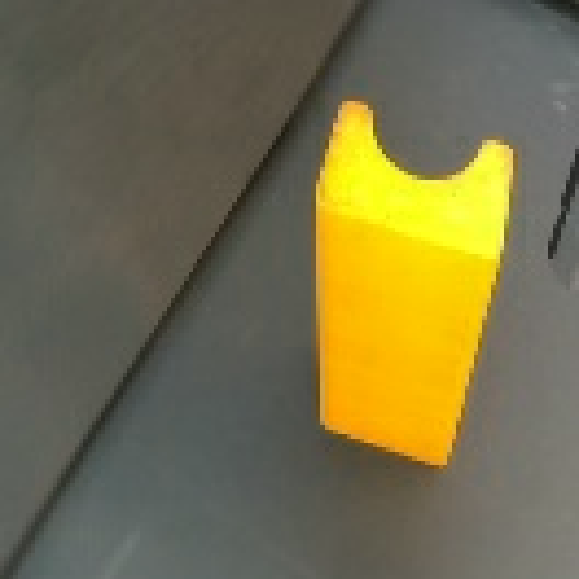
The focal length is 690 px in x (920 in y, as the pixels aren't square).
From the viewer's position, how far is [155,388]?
26.6cm

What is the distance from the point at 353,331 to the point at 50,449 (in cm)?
10.9

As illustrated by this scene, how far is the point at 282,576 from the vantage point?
235 millimetres

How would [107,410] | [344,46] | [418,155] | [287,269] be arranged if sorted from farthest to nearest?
[344,46]
[418,155]
[287,269]
[107,410]

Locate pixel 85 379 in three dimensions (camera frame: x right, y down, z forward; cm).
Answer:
(-7.0, 2.3, 25.0)

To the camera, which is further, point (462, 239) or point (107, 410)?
point (107, 410)

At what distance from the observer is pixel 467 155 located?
30.5cm

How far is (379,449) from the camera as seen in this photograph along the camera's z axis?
9.89 inches

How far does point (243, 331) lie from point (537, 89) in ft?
0.554

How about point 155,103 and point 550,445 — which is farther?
point 155,103

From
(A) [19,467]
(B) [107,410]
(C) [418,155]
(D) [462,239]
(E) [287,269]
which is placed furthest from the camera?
(C) [418,155]

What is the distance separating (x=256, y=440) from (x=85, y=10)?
13.2cm

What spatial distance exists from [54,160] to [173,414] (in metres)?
0.079

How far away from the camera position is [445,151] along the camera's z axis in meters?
0.307

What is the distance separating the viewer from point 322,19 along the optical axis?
0.322m

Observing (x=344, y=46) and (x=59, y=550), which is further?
(x=344, y=46)

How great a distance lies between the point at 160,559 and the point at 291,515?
4.4cm

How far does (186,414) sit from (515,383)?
0.124 m

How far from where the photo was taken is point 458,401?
214 mm

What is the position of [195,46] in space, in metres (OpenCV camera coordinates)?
(-0.038, -0.074, 0.279)

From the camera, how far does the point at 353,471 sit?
24.9cm

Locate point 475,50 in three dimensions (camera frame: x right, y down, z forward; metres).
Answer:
(0.094, -0.091, 0.334)

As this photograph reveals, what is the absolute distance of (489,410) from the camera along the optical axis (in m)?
0.255
